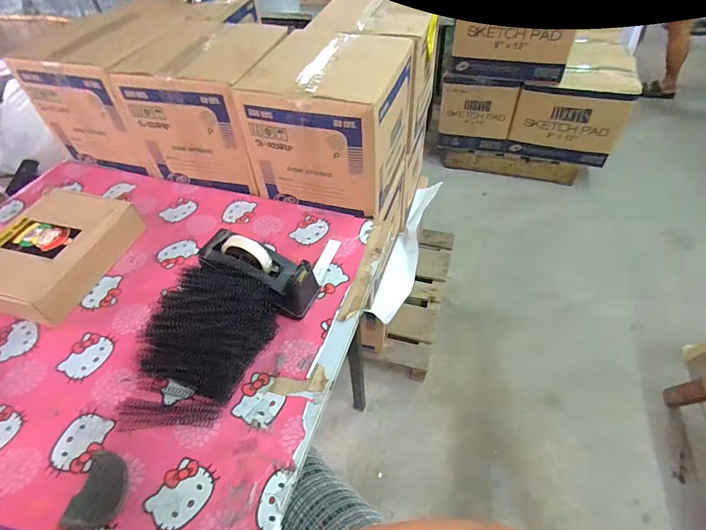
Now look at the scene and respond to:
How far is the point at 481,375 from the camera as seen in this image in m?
1.351

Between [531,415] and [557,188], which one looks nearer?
[531,415]

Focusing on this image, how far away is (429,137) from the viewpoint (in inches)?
92.10

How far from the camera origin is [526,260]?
5.935ft

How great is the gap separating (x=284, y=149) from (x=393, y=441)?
36.78 inches

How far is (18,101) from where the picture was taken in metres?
1.570

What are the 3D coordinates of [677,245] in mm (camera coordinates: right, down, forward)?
(1328, -80, 1608)

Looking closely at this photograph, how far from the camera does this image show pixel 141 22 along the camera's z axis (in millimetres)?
962

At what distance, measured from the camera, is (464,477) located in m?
1.132

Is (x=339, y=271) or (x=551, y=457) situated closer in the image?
(x=339, y=271)

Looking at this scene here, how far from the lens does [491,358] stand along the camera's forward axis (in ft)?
4.566

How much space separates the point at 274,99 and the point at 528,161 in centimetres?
155.7

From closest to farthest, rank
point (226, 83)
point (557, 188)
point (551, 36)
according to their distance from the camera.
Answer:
point (226, 83) → point (551, 36) → point (557, 188)

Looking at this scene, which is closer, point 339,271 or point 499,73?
point 339,271

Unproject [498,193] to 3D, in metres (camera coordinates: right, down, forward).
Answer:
(0.712, -0.352, 1.930)

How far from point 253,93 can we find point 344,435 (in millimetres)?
1044

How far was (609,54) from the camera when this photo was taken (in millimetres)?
1579

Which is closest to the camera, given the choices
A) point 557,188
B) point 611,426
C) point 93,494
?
point 93,494

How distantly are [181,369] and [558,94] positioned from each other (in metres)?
1.778

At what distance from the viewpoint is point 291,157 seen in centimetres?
80.4

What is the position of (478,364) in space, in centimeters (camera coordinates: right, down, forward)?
(44.1, 34.8, 138.1)

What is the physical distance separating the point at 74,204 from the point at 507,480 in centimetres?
127.2

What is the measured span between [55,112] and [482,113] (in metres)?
1.612
